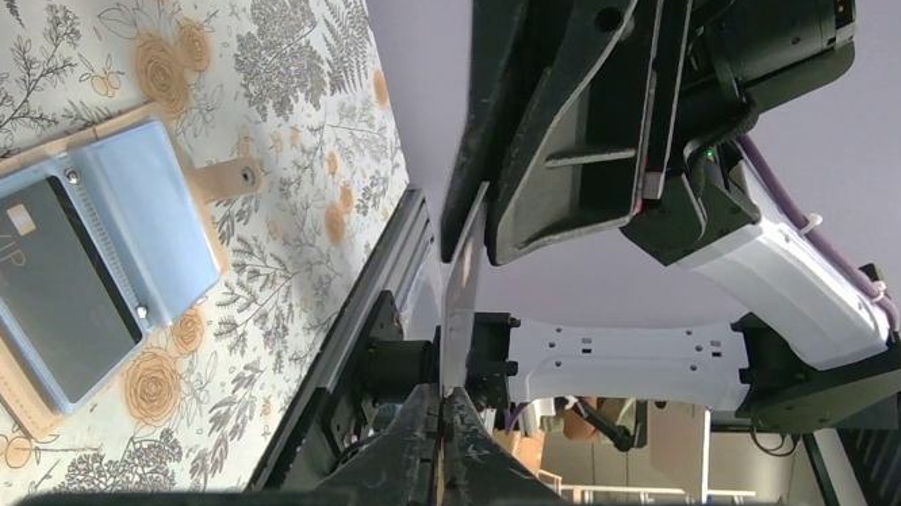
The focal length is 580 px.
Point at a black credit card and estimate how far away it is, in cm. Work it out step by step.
Pixel: (23, 233)
Edges: (3, 198), (112, 367)
Size in pixels = √((112 - 3)² + (367 - 198)²) = 201 px
Actual size ≈ 8.4 cm
Depth = focal length · actual size / size in pixels = 580 · 8.4 / 201 = 24.2 cm
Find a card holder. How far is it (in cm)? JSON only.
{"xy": [58, 246], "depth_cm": 24.8}
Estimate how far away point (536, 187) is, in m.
0.167
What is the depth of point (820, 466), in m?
4.198
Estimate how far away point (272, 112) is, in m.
0.435
